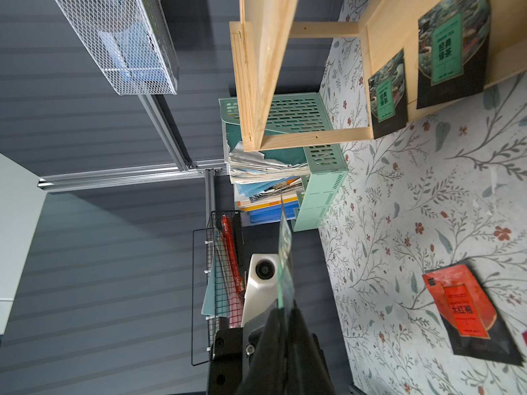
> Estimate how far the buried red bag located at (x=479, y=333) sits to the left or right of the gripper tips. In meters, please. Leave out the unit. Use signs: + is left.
-0.206
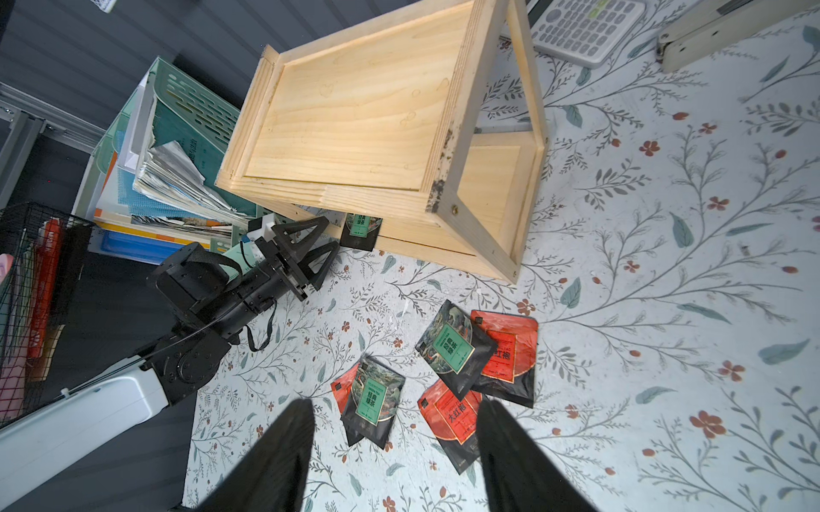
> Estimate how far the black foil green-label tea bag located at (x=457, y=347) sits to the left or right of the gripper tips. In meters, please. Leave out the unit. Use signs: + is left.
-0.073
